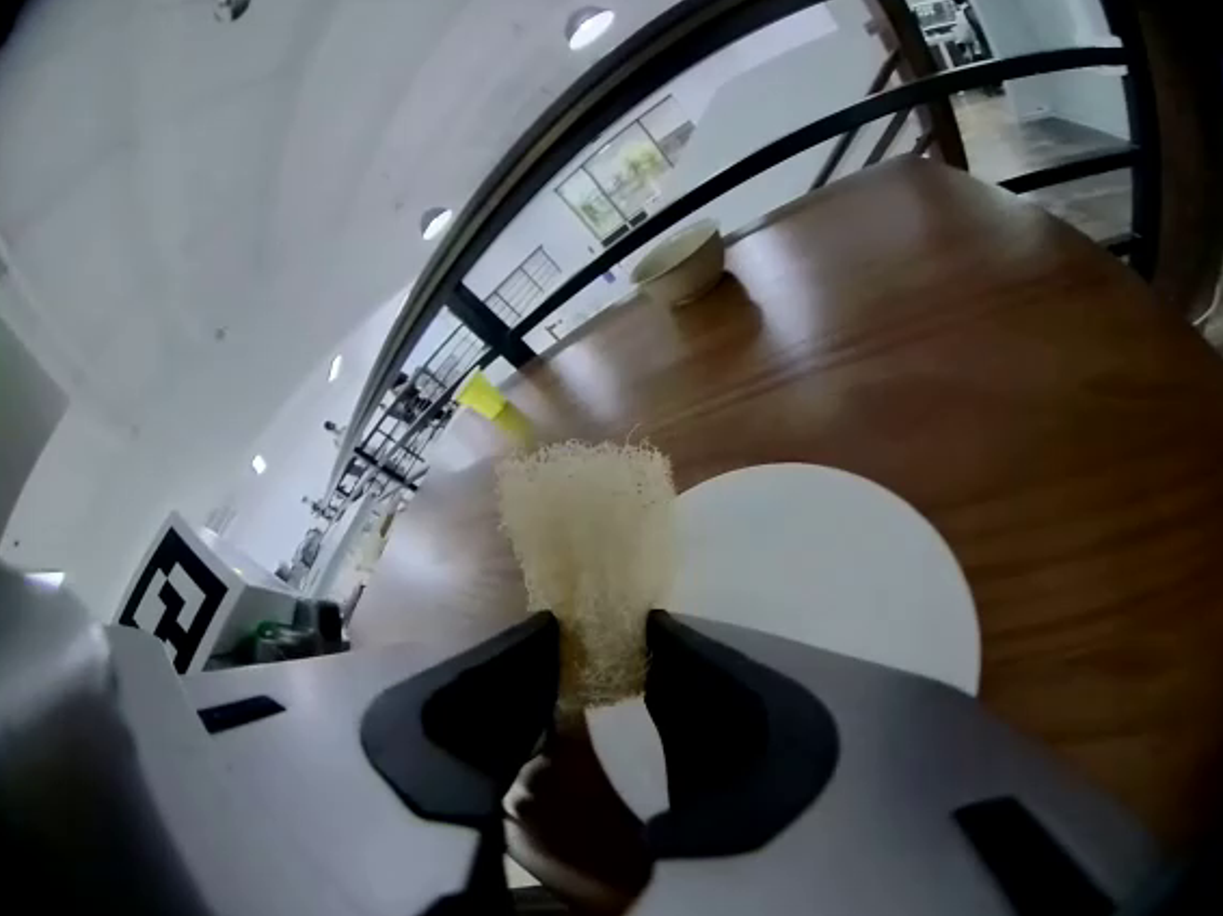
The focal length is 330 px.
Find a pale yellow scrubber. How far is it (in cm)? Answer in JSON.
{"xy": [586, 510], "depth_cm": 10.6}
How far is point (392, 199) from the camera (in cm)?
330.1
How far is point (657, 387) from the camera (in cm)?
26.5
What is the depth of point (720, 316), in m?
0.267
